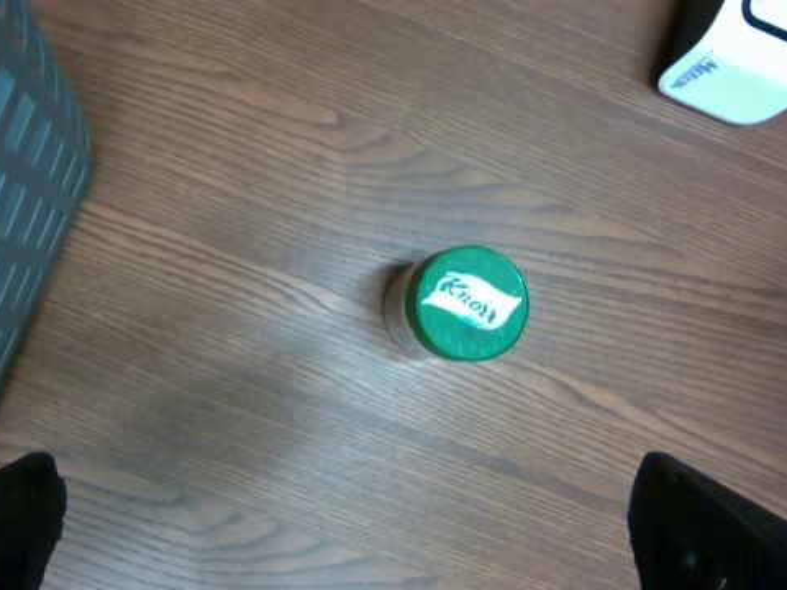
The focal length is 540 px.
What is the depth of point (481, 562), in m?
0.371
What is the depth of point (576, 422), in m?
0.384
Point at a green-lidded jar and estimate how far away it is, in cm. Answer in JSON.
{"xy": [456, 297], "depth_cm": 29.3}
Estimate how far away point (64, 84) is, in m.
0.272
